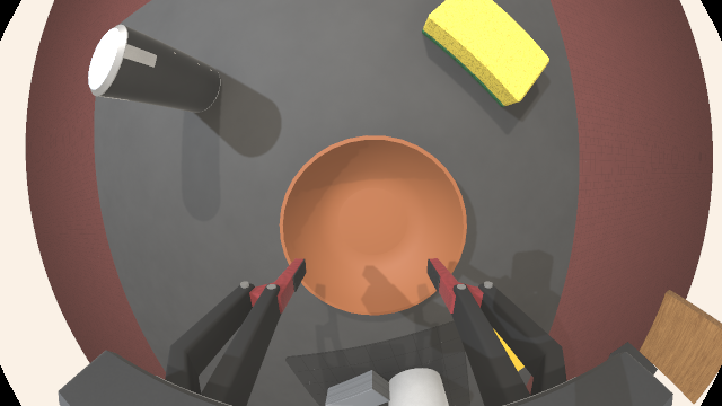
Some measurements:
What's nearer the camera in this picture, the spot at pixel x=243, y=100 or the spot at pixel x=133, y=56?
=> spot at pixel x=133, y=56
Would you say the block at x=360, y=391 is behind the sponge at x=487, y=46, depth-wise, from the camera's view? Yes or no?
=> yes
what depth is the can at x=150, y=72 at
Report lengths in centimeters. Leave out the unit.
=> 11.2
